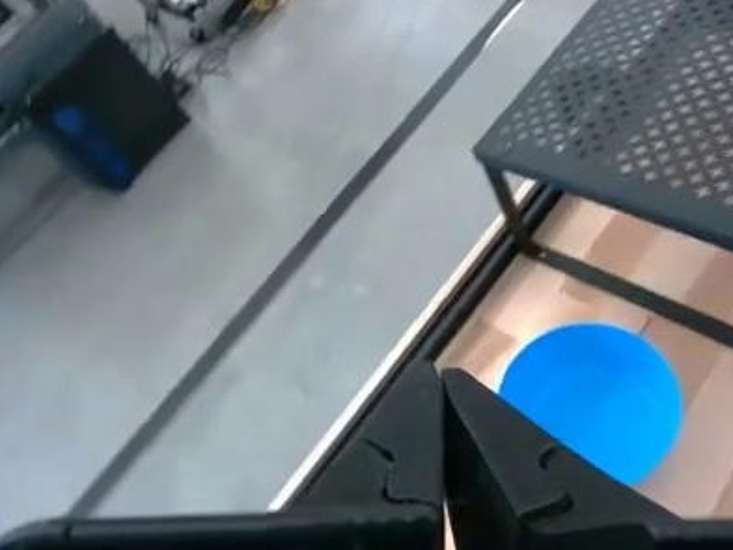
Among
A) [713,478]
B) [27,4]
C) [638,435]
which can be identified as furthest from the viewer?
[27,4]

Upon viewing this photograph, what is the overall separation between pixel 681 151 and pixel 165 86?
2460mm

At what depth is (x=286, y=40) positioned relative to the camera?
2.649 meters

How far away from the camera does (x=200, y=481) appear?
1.580 m

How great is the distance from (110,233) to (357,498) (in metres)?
2.543

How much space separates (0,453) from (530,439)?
232.5 centimetres

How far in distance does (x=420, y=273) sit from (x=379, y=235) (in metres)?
0.212

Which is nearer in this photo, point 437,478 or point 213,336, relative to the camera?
point 437,478

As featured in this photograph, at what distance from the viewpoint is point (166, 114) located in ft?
8.285

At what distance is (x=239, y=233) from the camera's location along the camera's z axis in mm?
2068

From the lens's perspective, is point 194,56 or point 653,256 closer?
point 653,256

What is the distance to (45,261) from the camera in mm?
2488

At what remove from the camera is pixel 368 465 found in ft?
0.224

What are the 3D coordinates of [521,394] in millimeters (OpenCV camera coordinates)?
(112, 87, 431)

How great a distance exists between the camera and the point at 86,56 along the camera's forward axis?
7.339 ft

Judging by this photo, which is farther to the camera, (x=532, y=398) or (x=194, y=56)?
(x=194, y=56)

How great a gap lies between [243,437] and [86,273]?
112.2cm

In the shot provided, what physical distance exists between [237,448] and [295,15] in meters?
1.976

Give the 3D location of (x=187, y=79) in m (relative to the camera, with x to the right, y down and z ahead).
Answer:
(-0.797, -0.873, 2.743)

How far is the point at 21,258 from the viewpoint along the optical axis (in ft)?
8.481

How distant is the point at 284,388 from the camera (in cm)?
163.0

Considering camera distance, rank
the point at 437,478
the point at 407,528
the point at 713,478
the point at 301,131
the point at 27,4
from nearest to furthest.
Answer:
1. the point at 407,528
2. the point at 437,478
3. the point at 713,478
4. the point at 301,131
5. the point at 27,4

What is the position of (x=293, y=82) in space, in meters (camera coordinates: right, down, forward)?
(-0.289, -0.768, 2.445)
